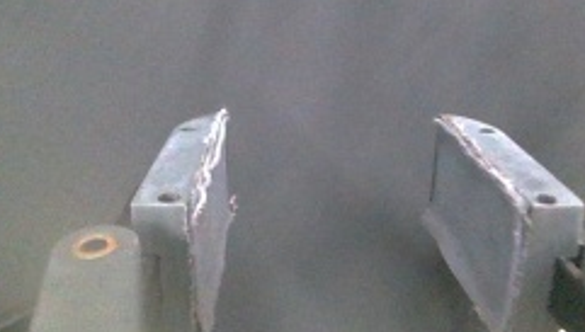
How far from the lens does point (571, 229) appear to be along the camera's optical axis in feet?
0.23

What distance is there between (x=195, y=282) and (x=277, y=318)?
6.3cm

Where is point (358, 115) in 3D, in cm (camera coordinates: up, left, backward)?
(1.5, -1.9, -15.5)

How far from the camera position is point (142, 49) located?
167 millimetres

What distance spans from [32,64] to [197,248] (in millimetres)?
122

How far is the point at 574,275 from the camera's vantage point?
0.07m

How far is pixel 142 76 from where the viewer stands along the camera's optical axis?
0.537 feet

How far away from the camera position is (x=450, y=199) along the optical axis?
0.10 meters

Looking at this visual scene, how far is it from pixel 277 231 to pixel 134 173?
0.153ft

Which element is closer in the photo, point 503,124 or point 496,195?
point 496,195

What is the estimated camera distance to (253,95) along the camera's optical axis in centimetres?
15.9

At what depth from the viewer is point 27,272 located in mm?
142

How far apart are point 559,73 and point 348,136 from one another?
0.07 meters

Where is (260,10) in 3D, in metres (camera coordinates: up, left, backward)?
(0.051, 0.010, -0.169)

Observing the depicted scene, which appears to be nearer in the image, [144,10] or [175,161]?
[175,161]

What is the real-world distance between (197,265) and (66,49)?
120 mm

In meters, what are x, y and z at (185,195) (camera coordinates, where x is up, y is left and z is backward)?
(-0.004, 0.015, -0.074)

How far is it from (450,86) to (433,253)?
5.5 cm

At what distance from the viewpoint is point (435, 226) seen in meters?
0.11

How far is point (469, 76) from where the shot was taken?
15.7 centimetres
